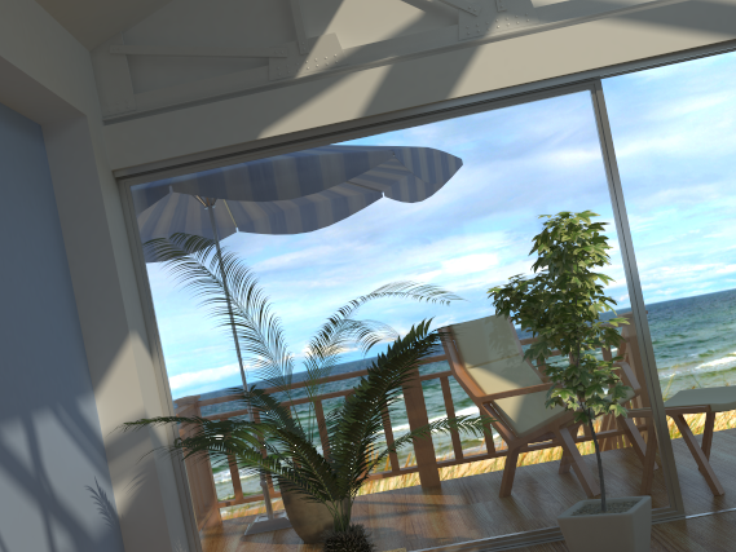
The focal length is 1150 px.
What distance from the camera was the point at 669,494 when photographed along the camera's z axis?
204 inches

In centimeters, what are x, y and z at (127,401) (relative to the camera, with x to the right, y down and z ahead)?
(-101, 53, 476)

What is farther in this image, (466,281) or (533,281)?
(466,281)

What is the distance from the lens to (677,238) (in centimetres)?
1175

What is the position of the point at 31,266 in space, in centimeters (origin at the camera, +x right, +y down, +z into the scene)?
(-125, -4, 419)

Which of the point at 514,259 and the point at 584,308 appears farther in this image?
the point at 514,259

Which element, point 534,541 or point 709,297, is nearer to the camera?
point 534,541

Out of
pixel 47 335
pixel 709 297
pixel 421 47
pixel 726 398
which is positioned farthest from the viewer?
pixel 709 297

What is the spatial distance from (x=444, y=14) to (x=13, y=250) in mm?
2265

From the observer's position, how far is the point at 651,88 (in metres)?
11.8

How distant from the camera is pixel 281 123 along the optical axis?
16.7ft

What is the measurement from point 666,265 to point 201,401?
757 cm

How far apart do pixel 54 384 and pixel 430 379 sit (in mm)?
1765

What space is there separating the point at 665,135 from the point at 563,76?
6956 millimetres

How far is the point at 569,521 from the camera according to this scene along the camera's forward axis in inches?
177

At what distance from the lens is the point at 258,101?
509cm

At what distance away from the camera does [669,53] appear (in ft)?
16.9

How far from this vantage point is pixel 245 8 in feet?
17.1

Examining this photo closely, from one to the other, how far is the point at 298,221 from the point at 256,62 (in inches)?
29.1

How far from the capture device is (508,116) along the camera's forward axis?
5.23m

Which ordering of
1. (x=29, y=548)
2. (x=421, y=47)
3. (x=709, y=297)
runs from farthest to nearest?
(x=709, y=297)
(x=421, y=47)
(x=29, y=548)

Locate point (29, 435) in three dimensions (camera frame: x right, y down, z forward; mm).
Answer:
(-1135, 533, 3745)

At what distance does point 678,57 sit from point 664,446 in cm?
170
